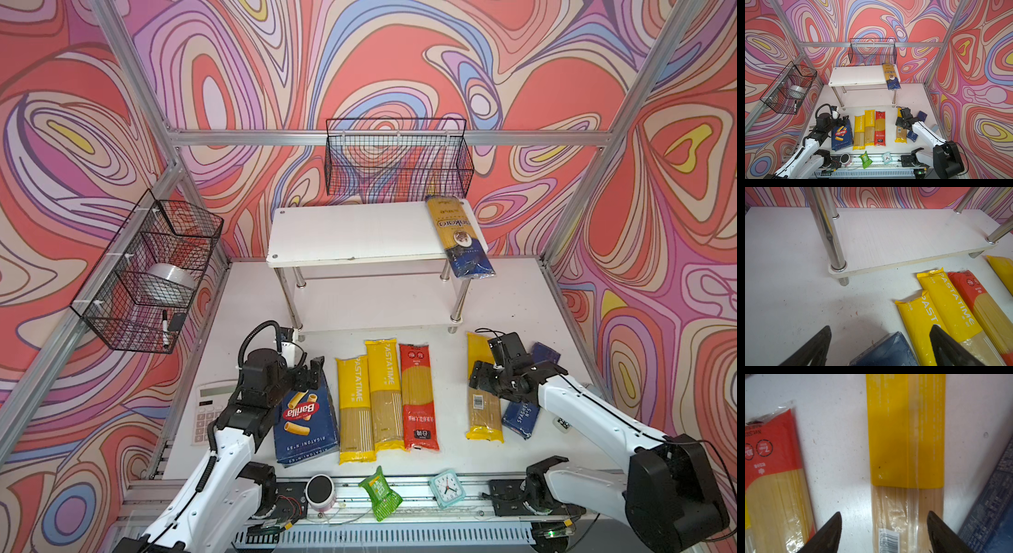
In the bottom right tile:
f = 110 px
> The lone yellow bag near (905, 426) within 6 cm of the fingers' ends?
Nope.
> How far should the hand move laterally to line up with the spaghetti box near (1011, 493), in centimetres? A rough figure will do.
Something like 11 cm to the right.
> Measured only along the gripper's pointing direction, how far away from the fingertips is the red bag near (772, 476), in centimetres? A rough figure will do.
The red bag near (772, 476): 5 cm.
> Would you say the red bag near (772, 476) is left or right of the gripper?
Pretty sure it's left.
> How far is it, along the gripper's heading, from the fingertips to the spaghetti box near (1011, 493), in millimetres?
8 mm along the approach axis.
